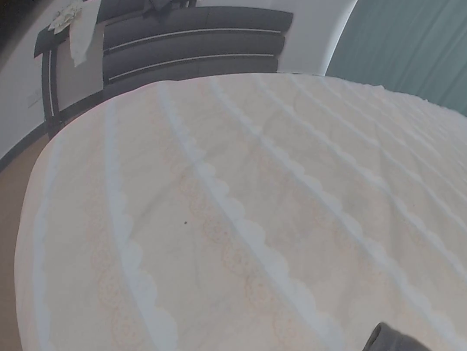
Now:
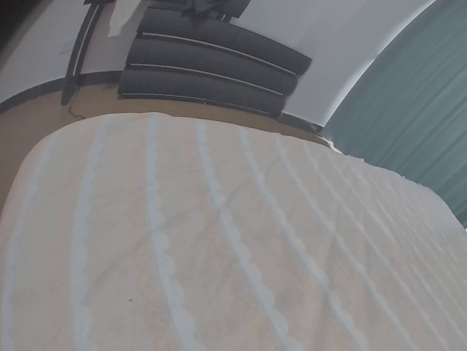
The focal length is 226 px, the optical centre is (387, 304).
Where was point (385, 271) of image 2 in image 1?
[438, 180]
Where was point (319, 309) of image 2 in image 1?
[387, 212]
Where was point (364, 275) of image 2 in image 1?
[420, 182]
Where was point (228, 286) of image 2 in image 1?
[290, 196]
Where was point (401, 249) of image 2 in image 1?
[446, 162]
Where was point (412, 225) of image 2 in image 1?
[450, 142]
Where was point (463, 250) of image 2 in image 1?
out of view
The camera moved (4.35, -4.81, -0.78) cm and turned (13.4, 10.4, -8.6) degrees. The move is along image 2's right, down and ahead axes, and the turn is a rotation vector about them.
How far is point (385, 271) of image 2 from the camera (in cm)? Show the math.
Match in image 1: (438, 180)
Lens distortion: too large to triangulate
Depth ≈ 37.5 cm
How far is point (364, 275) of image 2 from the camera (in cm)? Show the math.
Match in image 1: (420, 182)
Lens distortion: too large to triangulate
Depth ≈ 33.0 cm
